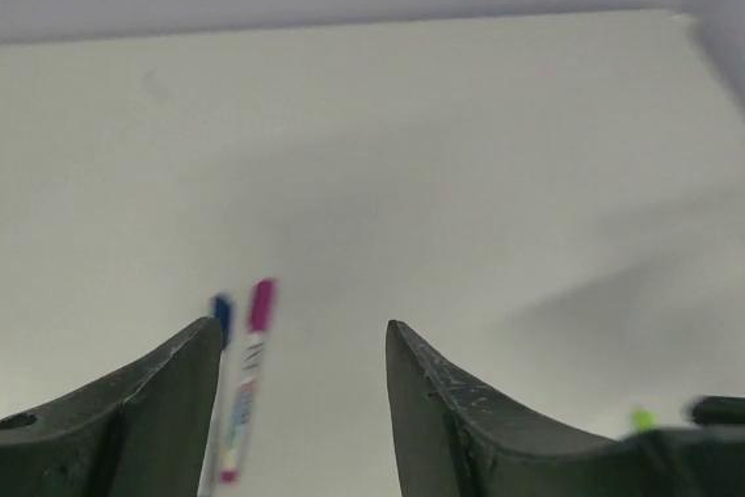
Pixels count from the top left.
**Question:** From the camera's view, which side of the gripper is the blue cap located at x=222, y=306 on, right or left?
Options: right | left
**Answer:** left

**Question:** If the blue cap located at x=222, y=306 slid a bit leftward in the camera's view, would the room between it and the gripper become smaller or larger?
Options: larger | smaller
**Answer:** larger

